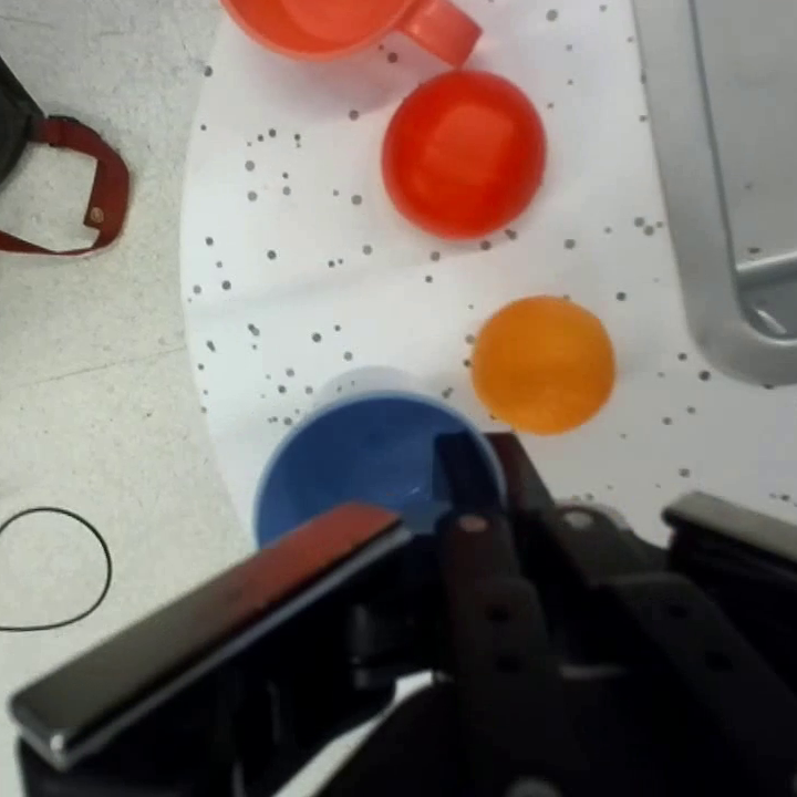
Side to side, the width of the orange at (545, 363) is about four centimetres.
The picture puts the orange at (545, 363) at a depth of twenty-three centimetres.
